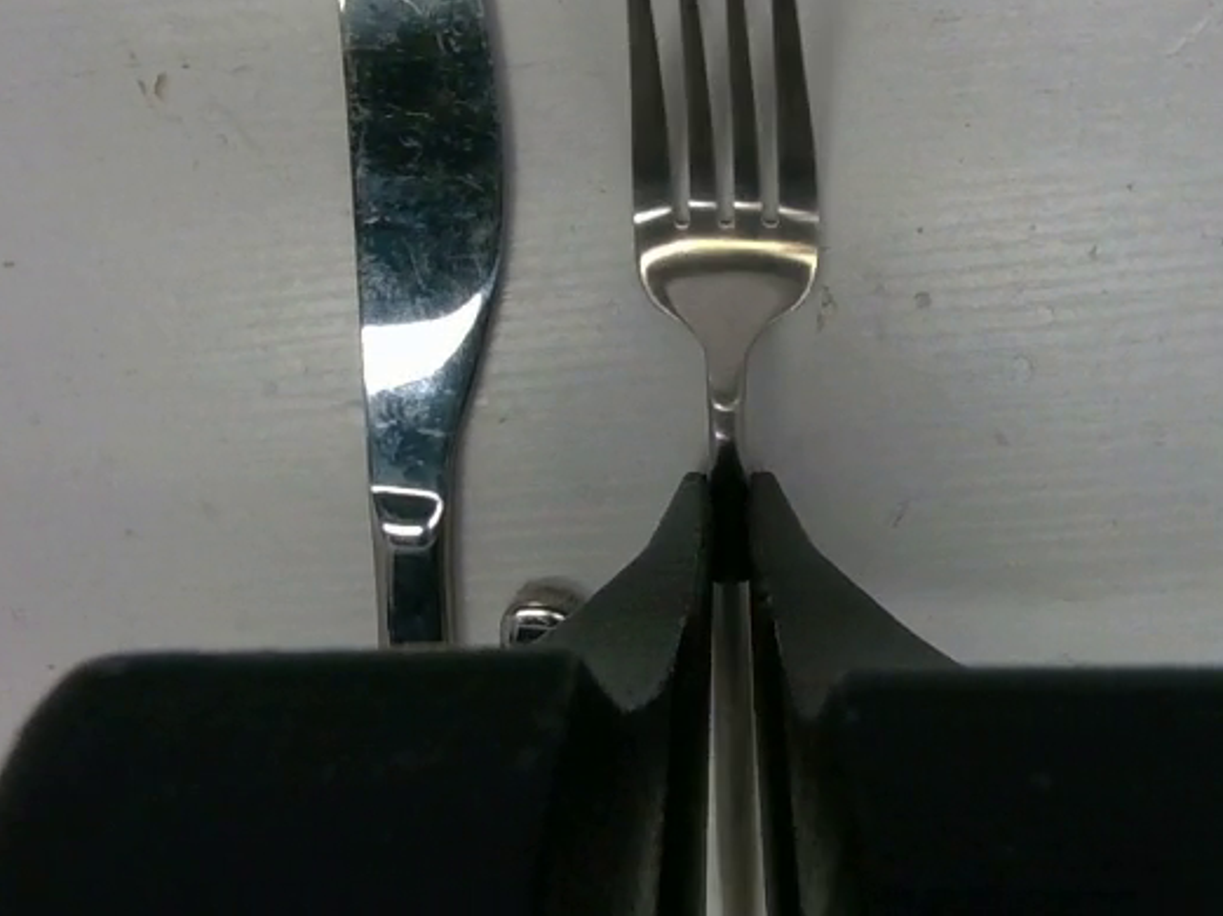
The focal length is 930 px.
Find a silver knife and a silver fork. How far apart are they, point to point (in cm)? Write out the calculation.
Silver knife: at (421, 76), depth ≈ 12.8 cm
Silver fork: at (728, 257), depth ≈ 13.2 cm
Gap in the image plane ≈ 4.9 cm
Depth gap = 13.2 - 12.8 = 0.4 cm
Straight-line distance = √(gap in the image plane² + depth gap²) = √(4.9² + 0.4²) = 4.9 cm
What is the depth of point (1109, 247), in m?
0.134
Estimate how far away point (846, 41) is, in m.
0.125
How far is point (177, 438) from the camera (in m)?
0.153
